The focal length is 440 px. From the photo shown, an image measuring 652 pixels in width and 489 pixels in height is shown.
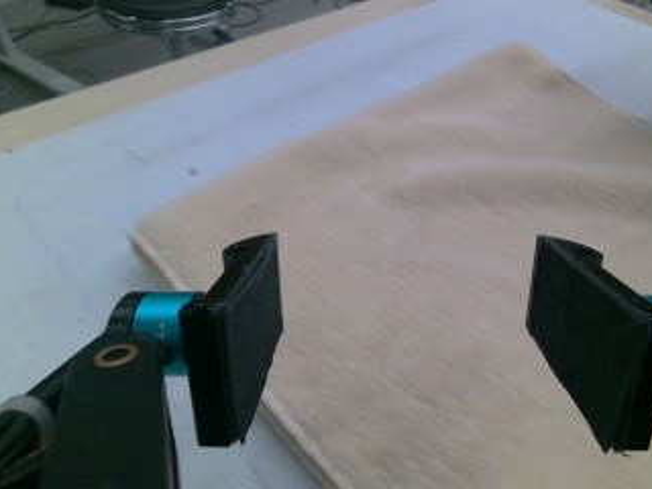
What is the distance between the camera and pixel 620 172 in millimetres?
304

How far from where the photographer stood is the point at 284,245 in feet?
0.837

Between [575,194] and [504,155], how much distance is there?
56 millimetres

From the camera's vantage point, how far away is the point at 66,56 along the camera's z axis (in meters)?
1.629

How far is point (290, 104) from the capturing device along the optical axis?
1.147 ft

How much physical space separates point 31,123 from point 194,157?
0.128 meters

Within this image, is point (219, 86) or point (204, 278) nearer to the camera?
point (204, 278)

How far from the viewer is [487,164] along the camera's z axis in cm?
30.4

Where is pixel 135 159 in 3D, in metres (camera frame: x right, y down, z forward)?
(-0.125, -0.056, 0.303)

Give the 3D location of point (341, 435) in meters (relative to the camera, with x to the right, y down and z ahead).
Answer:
(0.007, 0.081, 0.188)

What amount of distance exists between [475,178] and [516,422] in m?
0.163

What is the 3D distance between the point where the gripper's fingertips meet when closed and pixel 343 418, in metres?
0.106

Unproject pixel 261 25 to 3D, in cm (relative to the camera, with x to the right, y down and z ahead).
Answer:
(-26.5, -91.6, 187.1)

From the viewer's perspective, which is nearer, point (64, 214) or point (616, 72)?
point (64, 214)

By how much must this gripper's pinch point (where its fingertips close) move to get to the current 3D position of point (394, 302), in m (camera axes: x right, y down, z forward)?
(0.017, 0.023, 0.119)

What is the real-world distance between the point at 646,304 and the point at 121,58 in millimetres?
1874

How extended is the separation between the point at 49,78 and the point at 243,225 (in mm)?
1549

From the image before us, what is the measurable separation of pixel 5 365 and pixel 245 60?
29.5 cm

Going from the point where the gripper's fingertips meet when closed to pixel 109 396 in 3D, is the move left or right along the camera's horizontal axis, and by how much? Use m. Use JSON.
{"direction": "left", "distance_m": 0.048}

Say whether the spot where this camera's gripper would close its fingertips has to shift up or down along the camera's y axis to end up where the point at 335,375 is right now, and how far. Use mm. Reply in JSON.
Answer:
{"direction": "down", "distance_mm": 53}

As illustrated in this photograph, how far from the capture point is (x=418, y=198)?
28.2 centimetres

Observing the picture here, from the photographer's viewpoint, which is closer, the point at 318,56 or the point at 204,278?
the point at 204,278

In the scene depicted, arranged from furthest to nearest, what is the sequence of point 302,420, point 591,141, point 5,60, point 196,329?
point 5,60, point 591,141, point 302,420, point 196,329

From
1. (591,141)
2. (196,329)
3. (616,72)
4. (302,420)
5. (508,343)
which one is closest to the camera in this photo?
(196,329)

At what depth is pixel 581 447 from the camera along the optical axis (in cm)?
18.3

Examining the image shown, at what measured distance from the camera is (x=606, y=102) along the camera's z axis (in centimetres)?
36.3

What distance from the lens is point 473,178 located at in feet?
0.965
